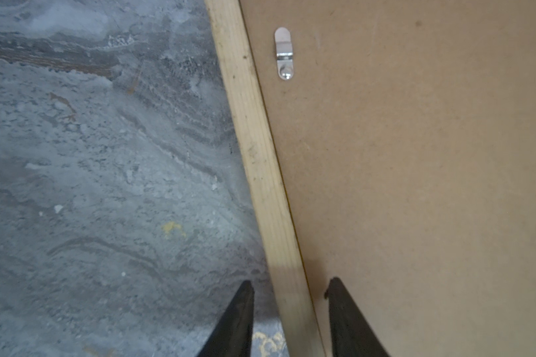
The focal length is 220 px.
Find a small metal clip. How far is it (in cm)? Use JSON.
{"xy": [282, 34], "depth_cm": 11.0}
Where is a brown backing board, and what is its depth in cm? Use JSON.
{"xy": [441, 121], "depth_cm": 11.6}
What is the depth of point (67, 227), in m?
0.105
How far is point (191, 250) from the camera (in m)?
0.110
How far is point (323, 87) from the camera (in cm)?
11.1
